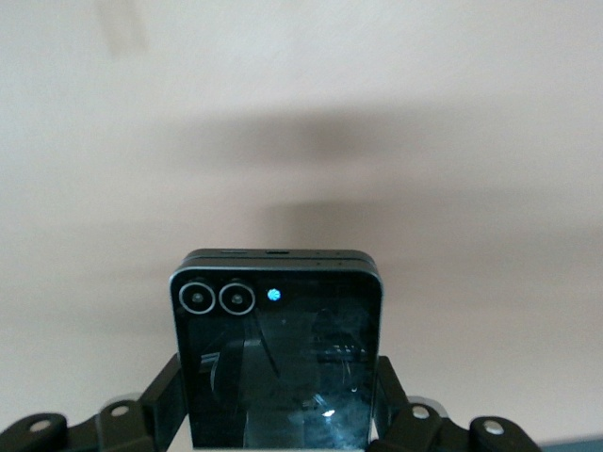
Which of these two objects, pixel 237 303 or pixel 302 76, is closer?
pixel 237 303

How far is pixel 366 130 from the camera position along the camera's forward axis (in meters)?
0.209

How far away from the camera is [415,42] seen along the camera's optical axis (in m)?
0.191

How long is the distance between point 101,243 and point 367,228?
0.177 meters

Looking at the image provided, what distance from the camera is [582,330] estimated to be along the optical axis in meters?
0.257

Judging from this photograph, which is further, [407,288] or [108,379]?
[108,379]

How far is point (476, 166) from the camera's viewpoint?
215mm

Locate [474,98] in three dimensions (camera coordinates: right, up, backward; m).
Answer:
(0.094, 0.073, -0.200)

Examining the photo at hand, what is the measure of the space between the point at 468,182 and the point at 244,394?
0.173m

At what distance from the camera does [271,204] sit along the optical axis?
0.749 feet

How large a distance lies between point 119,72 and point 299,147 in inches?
4.24

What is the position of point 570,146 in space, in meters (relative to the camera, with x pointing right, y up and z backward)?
(0.153, 0.048, -0.208)

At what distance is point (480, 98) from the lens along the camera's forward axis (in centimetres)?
20.0

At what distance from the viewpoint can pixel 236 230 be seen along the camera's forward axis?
23.6 centimetres

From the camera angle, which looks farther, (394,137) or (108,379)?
(108,379)

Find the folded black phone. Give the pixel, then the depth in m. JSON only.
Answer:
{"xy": [277, 348], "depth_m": 0.127}

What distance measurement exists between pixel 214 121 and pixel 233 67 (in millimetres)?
31

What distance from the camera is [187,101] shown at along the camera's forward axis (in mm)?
206
